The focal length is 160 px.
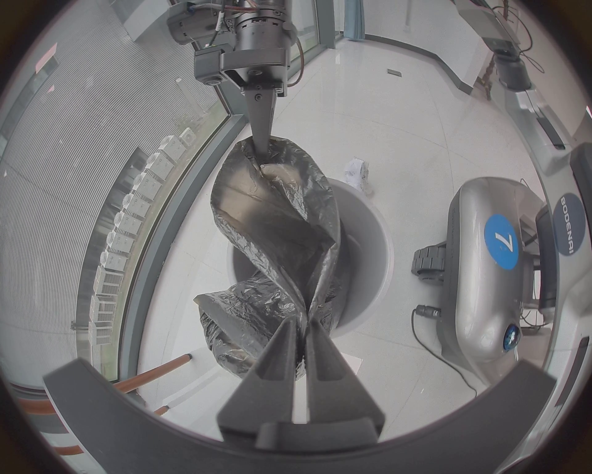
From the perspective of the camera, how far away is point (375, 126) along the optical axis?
0.545 meters

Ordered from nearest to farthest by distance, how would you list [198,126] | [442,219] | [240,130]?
[442,219] → [198,126] → [240,130]

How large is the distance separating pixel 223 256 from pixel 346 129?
655 millimetres

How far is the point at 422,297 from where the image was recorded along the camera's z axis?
354 mm

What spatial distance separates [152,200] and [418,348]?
0.963 m

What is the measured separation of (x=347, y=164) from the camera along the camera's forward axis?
426 mm

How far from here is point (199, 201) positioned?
0.544m

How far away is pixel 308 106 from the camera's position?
627mm

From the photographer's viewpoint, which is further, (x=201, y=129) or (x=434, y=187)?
(x=201, y=129)

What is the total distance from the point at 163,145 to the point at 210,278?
488 millimetres

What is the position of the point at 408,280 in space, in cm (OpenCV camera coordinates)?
(30.8, 11.7, 37.4)

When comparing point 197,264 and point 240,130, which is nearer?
point 197,264

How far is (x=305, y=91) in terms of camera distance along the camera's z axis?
26.57 inches

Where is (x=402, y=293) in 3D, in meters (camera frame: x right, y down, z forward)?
(0.285, 0.148, 0.368)

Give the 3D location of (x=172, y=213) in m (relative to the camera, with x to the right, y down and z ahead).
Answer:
(-0.443, -0.088, 0.488)

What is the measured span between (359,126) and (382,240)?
603 millimetres

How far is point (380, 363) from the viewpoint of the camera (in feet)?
1.056

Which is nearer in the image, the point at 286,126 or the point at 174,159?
the point at 174,159

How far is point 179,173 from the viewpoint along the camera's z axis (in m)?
0.517

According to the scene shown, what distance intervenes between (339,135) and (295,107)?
0.292 metres

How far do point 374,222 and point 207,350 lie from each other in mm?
547

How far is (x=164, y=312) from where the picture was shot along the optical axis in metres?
0.434

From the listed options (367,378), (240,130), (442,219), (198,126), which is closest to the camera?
(367,378)
